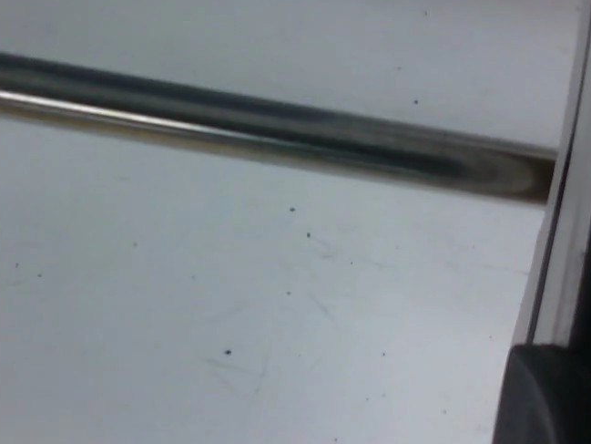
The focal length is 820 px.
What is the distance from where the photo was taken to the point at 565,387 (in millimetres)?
103

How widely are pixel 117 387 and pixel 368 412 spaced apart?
6.5 cm

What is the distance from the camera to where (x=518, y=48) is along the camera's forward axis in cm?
22.9

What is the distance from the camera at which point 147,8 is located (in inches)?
8.71

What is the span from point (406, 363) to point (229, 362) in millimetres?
46

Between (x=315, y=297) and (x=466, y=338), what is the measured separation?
0.135 feet

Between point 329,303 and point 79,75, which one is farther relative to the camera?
point 329,303

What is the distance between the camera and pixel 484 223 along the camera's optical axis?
22.3 cm

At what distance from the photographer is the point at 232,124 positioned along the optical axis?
5.73 inches

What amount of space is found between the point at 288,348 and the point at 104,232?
0.06 metres

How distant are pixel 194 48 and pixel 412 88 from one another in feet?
0.20

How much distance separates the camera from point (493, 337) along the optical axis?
0.725 feet

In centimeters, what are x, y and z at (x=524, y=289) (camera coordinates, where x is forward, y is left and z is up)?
(21.7, -5.9, -1.7)

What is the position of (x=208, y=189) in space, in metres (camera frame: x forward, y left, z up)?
(0.218, 0.023, 0.009)

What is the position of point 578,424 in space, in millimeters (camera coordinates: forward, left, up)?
(96, -32, -23)

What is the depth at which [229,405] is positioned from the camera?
0.21 metres

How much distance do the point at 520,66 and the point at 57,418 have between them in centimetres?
15.5

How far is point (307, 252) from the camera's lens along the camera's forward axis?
0.22 metres

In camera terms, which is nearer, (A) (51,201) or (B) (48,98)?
(B) (48,98)

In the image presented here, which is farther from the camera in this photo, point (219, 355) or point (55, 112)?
point (219, 355)

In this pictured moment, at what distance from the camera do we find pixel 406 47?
0.23 m
